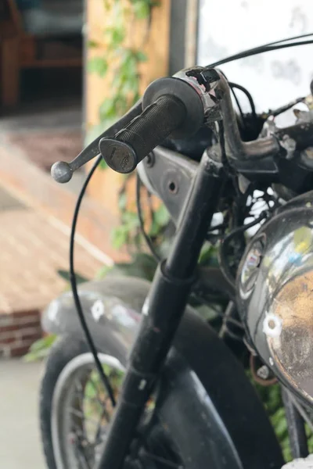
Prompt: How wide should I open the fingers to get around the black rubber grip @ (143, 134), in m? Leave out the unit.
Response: 0.039

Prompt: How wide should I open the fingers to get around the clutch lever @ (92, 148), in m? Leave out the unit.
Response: 0.017

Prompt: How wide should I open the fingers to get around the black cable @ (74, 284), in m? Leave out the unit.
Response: 0.007

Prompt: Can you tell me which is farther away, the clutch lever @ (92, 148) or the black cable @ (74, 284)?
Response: black cable

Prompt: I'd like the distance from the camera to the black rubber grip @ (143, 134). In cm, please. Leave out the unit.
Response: 145.5

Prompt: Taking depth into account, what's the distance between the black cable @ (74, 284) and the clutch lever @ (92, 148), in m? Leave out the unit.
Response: 0.354

